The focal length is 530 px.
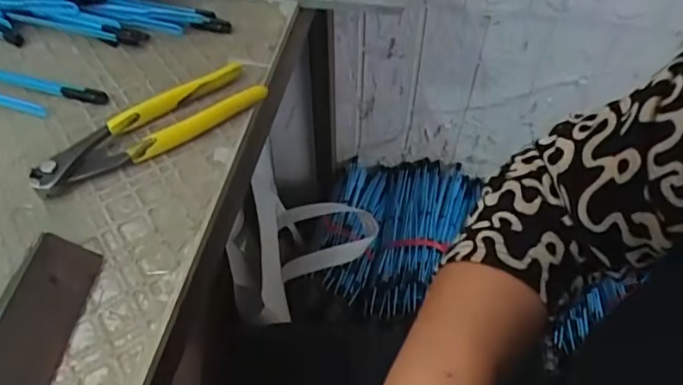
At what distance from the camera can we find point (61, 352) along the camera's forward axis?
0.906 feet

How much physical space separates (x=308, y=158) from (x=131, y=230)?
1.970 ft

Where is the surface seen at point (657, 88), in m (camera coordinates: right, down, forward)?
(0.150, -0.049, 0.253)

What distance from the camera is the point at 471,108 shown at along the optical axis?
30.58 inches

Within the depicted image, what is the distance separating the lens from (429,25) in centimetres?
62.1

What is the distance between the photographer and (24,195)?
34.2 cm

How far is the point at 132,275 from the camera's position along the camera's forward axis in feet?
1.015

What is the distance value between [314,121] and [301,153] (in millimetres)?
74

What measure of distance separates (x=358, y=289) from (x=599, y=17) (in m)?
0.457

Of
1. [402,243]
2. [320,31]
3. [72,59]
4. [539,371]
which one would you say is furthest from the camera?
[402,243]

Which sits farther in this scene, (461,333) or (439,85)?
(439,85)

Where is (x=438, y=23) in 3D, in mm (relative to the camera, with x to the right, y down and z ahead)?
(115, -199, 632)

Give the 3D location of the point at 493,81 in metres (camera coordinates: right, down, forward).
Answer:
(0.209, -0.153, 0.736)

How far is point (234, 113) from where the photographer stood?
0.387 meters

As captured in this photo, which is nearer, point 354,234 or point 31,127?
point 31,127

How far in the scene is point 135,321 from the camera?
0.290m

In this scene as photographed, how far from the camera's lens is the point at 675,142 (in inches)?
9.09

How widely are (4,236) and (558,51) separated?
632 millimetres

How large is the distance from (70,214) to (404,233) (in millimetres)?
540

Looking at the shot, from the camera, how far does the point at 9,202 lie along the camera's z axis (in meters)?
0.342

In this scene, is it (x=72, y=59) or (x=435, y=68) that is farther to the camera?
(x=435, y=68)

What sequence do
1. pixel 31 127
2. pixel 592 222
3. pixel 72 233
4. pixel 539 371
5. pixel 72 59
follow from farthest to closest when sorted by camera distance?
pixel 72 59 > pixel 31 127 > pixel 72 233 > pixel 592 222 > pixel 539 371

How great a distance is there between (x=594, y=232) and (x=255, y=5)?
1.140 feet
